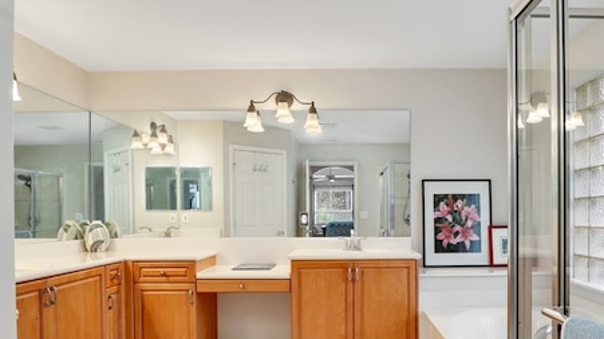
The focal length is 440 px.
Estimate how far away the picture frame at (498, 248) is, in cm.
356.4
